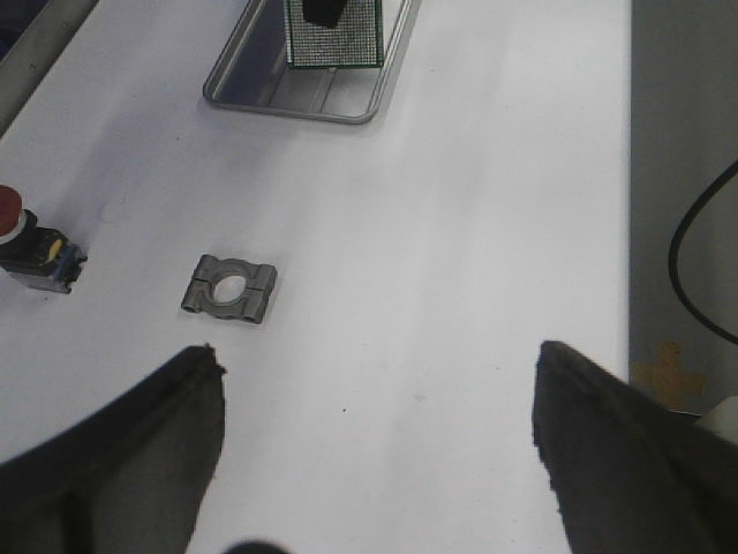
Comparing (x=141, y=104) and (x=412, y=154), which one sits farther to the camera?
(x=141, y=104)

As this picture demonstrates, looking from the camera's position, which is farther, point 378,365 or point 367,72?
point 367,72

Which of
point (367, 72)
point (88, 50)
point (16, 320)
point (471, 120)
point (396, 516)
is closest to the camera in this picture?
point (396, 516)

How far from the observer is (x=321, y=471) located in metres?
0.31

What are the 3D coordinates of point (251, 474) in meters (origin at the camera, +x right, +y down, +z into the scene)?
(-0.064, 0.120, 0.312)

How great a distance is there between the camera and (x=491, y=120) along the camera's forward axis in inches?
16.66

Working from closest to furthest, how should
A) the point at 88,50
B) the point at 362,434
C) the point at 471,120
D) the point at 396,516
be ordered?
the point at 396,516 < the point at 362,434 < the point at 471,120 < the point at 88,50

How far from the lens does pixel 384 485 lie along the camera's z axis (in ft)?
0.99

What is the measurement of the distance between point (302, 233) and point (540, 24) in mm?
267

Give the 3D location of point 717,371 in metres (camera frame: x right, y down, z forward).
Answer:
(0.582, 0.197, 0.961)

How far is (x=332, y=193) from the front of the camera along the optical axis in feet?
1.32

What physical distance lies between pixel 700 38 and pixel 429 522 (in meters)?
1.45

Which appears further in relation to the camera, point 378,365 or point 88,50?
point 88,50

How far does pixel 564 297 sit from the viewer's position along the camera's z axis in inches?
13.63

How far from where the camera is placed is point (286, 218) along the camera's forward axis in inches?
15.58

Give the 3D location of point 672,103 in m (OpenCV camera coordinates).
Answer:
(0.665, -0.330, 1.261)

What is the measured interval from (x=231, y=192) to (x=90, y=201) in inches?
4.08

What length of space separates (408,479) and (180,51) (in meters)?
0.40

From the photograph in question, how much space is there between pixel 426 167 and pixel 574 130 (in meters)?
0.11

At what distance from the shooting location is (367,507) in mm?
298

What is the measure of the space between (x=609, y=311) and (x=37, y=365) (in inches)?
13.76

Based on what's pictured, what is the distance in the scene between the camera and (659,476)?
70mm

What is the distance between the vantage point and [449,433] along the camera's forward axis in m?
0.31
